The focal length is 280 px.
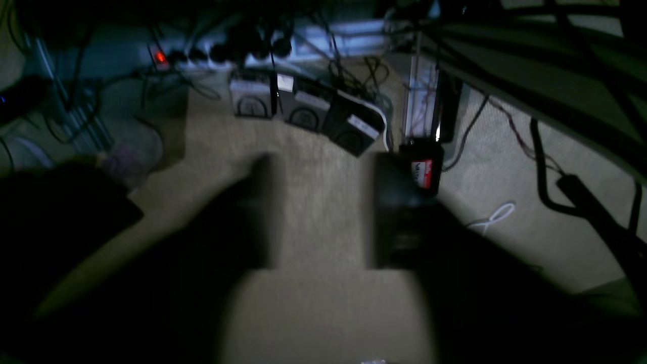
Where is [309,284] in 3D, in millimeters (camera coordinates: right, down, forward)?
(-67, 344, 945)

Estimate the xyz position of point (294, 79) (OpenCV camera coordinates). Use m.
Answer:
(-0.073, -0.227, 0.589)

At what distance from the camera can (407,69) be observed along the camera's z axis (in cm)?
54.1

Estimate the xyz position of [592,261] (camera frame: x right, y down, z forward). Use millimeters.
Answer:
(867, 252, 888)

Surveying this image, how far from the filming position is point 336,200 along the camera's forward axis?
0.76 m

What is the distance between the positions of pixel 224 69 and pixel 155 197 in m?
0.45

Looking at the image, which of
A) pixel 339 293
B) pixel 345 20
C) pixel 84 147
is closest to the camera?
pixel 345 20

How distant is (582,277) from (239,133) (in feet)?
3.94

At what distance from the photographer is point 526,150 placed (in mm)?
702

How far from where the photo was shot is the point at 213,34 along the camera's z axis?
52.5cm

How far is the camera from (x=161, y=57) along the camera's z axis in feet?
1.81

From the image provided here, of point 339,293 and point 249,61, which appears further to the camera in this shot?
point 339,293

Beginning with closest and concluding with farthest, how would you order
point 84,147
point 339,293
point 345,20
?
point 345,20 → point 84,147 → point 339,293

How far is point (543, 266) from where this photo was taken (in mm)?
906

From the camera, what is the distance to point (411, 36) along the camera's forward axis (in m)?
0.49

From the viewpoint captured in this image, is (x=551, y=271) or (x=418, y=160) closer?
(x=418, y=160)

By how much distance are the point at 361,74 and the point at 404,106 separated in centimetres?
11.7

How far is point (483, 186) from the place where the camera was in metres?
0.76

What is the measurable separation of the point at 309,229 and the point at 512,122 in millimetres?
601

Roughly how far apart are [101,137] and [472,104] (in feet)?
2.96

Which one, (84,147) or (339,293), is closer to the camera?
(84,147)

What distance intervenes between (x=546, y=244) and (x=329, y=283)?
2.301 feet

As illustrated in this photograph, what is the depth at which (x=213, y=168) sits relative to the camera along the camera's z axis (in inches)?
28.51
